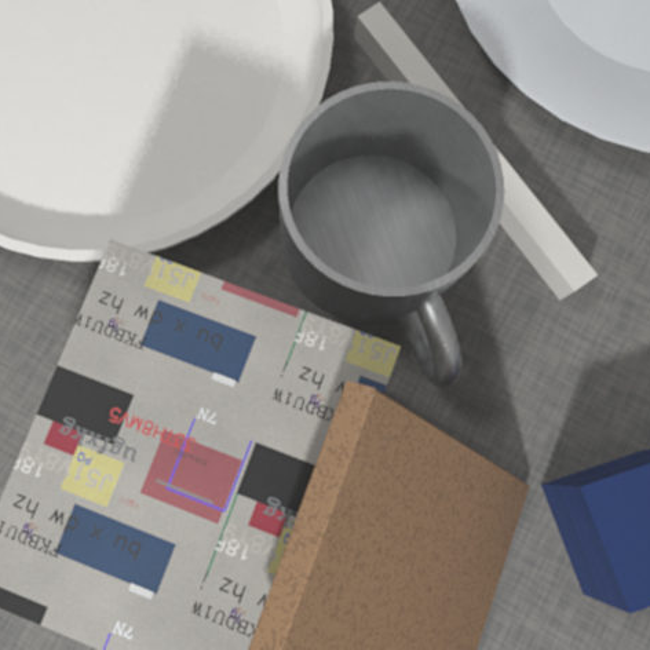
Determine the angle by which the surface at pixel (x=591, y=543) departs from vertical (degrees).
0

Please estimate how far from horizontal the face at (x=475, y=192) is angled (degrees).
89

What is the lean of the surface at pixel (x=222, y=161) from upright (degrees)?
90

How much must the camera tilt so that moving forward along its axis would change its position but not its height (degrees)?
80

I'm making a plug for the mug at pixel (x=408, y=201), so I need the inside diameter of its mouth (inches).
3

